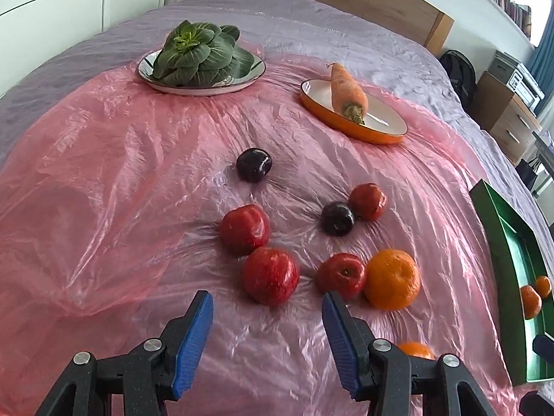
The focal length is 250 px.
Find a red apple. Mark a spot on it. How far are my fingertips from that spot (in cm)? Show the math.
Where the fingertips would meet: at (264, 296), depth ~ 13.1 cm
Red apple: at (269, 279), depth ~ 13.9 cm
Forward = object depth - fingertip depth = 13.9 - 13.1 = 0.8 cm
Right of the fingertips ~ 0.3 cm
Down from the fingertips ~ -0.8 cm
Distance = sqrt(forward**2 + right**2 + down**2) = sqrt(0.8**2 + 0.3**2 + (-0.8)**2) = 1.2 cm
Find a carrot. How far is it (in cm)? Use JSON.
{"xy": [349, 100], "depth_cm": 27.5}
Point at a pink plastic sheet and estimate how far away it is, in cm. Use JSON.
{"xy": [108, 203], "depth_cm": 14.8}
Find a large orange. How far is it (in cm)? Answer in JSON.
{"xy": [392, 286], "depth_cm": 15.1}
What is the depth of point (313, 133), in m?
0.248
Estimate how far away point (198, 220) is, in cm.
16.4
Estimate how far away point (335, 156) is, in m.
0.233
